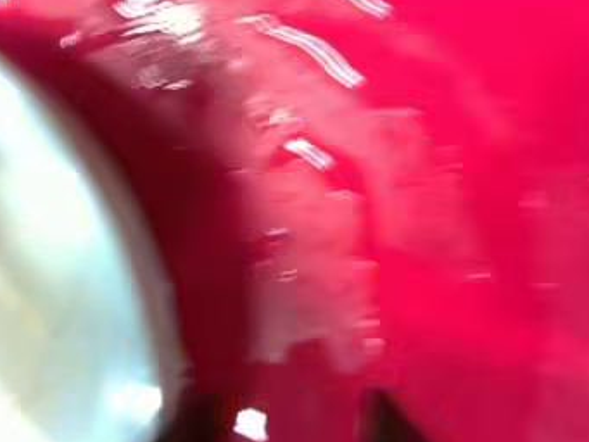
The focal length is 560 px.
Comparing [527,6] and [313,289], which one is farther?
[313,289]

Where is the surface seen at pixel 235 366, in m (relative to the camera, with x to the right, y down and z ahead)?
(-0.015, 0.036, 0.141)

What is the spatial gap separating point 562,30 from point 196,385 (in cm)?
11.6

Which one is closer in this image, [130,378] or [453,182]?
[453,182]

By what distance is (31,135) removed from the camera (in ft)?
0.483

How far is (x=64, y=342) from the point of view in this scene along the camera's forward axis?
0.155 m

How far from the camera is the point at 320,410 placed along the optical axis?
133 millimetres

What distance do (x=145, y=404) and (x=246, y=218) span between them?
0.059 m

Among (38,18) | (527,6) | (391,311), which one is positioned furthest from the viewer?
(38,18)

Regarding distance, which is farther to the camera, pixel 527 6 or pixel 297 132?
pixel 297 132

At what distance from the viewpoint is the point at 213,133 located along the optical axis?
0.131 meters

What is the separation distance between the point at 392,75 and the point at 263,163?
0.035 metres

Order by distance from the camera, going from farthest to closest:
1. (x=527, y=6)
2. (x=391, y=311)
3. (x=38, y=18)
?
(x=38, y=18)
(x=391, y=311)
(x=527, y=6)

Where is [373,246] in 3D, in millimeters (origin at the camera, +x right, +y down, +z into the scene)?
(17, 5, 120)

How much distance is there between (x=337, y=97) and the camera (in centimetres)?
11.7

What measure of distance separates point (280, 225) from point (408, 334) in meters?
0.037

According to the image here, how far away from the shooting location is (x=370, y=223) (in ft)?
0.392

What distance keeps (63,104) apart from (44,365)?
0.243ft

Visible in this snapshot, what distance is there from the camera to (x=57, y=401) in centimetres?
16.0

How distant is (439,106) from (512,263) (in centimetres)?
3.4

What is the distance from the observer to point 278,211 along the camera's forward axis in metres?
0.128

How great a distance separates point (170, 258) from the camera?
5.62 inches

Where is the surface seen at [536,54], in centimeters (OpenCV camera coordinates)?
(4.4, -3.0, 10.1)
